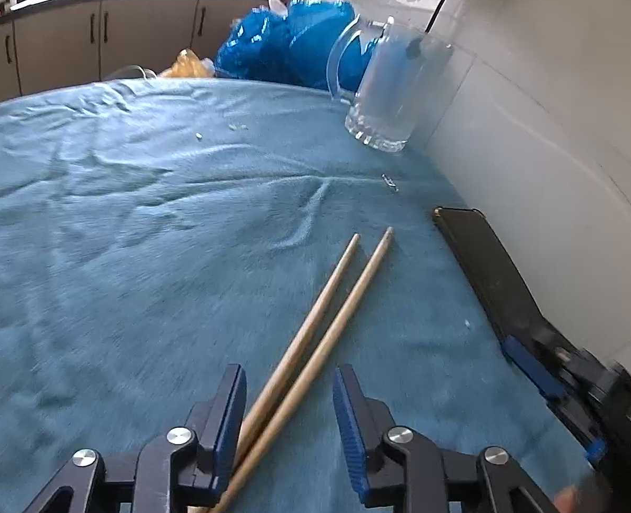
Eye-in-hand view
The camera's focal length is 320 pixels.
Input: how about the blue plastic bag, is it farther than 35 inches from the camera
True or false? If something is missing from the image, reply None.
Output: False.
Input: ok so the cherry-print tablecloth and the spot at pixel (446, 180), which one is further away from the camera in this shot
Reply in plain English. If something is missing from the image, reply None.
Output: None
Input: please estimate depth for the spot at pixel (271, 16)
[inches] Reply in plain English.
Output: I'd say 20.4 inches.
